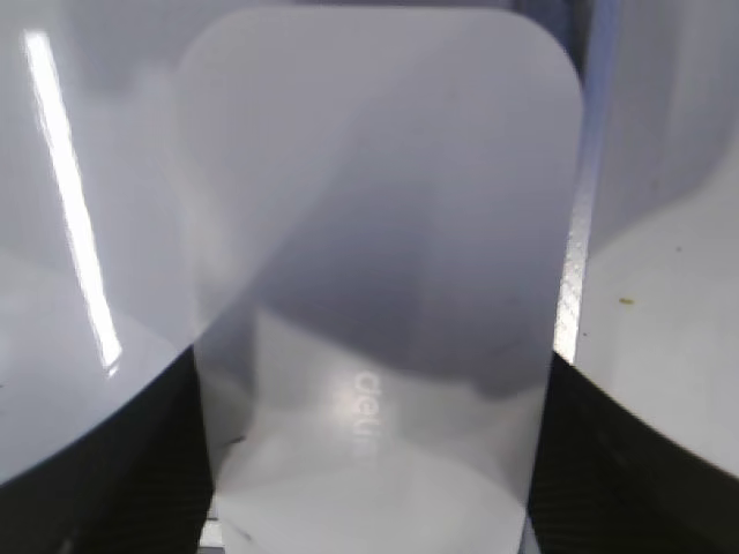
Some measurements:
Between point [333, 341] and point [92, 528], the more distant from the lens is point [333, 341].
The distance of the white eraser at [370, 232] from point [487, 352] is about 2.9 centimetres.
Between point [519, 269] and point [704, 316], the lens is nearest to point [519, 269].
Seen from the camera, the white eraser at [370, 232] lies at a depth of 8.9 centimetres.
The direct distance between point [704, 316] and point [519, 269] works out to 7.6 centimetres.
